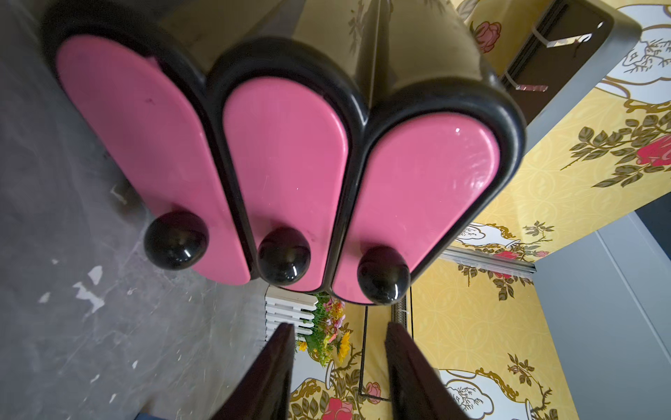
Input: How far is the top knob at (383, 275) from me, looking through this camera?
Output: 126 mm.
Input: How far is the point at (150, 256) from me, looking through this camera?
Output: 123 mm.
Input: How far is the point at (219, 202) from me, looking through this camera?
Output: 123 mm.
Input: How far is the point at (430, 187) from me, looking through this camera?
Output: 96 mm.
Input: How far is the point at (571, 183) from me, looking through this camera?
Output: 618 mm.
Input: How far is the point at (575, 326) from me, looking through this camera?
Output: 776 mm.
